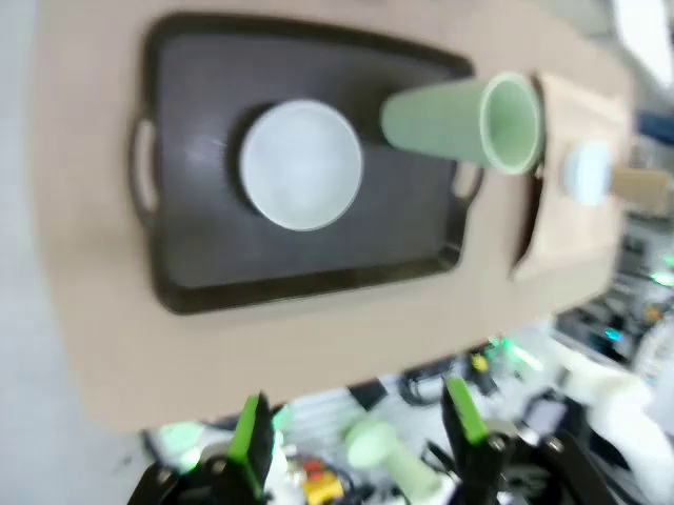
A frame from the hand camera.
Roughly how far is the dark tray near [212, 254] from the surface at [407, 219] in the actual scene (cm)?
Around 26.4 cm
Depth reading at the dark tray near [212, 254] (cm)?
Around 38.1 cm
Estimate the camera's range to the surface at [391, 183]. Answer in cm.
Around 47.5 cm
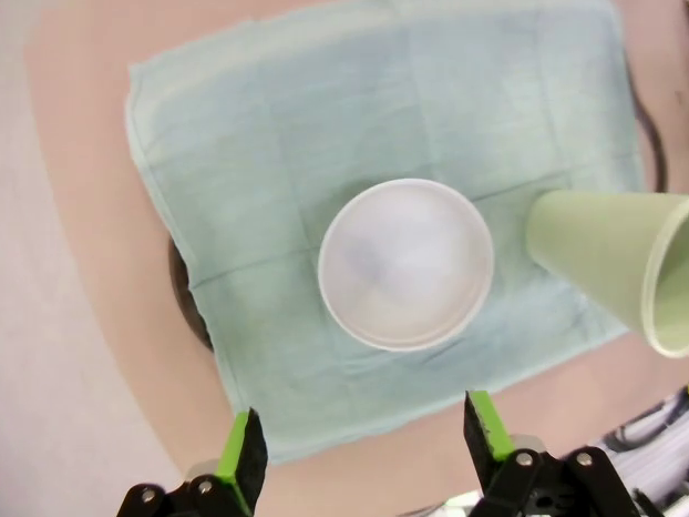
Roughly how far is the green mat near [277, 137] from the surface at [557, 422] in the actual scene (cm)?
Around 41.7 cm
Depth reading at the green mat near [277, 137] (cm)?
Around 27.2 cm
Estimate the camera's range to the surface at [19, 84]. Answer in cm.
Around 22.6 cm
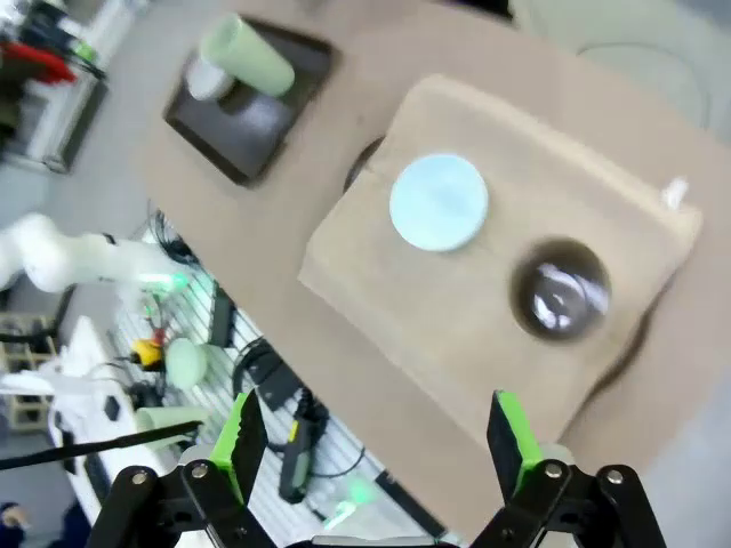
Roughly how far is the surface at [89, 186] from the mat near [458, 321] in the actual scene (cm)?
Around 336.9 cm
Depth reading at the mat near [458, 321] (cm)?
Around 48.2 cm
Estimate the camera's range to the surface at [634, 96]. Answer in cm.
Around 40.4 cm
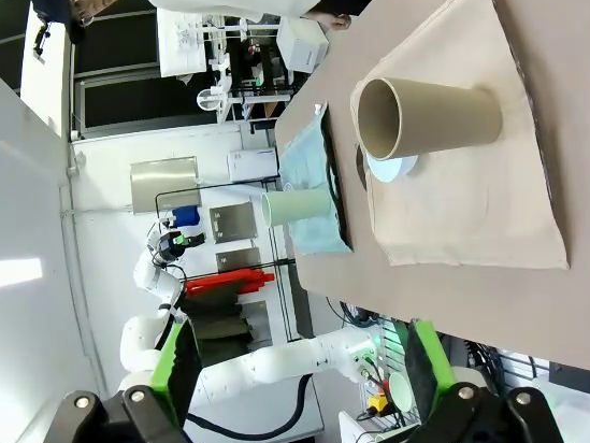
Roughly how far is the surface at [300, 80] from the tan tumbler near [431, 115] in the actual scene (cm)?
Around 318.9 cm
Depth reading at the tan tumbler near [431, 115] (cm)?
Around 35.7 cm
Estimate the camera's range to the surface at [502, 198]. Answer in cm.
Around 41.7 cm
